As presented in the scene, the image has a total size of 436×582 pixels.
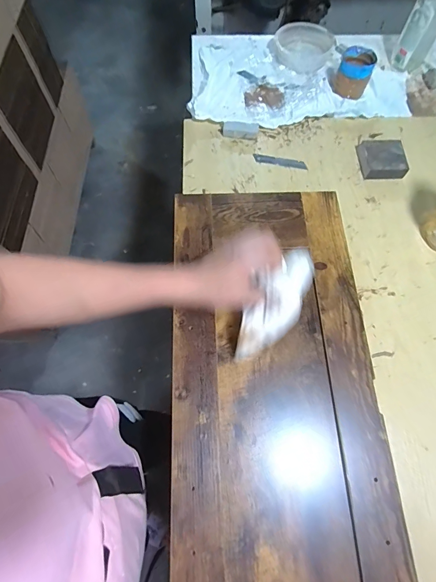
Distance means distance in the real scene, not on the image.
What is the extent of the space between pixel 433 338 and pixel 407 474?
0.192 meters

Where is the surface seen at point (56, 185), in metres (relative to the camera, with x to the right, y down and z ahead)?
(-0.590, -0.386, 1.229)

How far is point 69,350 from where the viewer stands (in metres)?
1.363

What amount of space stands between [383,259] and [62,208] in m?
1.098

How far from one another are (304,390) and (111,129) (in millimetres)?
1852

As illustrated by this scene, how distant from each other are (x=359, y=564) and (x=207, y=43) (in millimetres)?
976

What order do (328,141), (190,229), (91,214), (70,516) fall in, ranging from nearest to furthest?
(70,516) → (190,229) → (328,141) → (91,214)

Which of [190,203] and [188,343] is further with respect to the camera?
[190,203]

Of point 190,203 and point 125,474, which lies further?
point 190,203

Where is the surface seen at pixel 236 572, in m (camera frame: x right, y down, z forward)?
(0.021, 0.318, 0.381)

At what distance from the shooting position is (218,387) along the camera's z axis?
453 mm

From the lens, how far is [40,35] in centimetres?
127.4

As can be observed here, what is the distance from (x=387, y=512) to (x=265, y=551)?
0.497 feet

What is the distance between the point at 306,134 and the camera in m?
0.644

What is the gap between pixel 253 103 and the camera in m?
0.695

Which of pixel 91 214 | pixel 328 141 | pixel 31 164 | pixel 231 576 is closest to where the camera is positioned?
pixel 231 576

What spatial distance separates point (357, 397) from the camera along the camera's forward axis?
0.450 metres

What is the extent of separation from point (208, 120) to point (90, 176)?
1.363m

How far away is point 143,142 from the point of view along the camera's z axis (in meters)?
1.813

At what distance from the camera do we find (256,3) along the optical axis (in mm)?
1116

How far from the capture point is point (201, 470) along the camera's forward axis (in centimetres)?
41.4

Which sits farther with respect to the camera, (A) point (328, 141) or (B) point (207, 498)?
(A) point (328, 141)

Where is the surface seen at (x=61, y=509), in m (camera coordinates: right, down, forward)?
(-0.106, 0.148, 0.227)
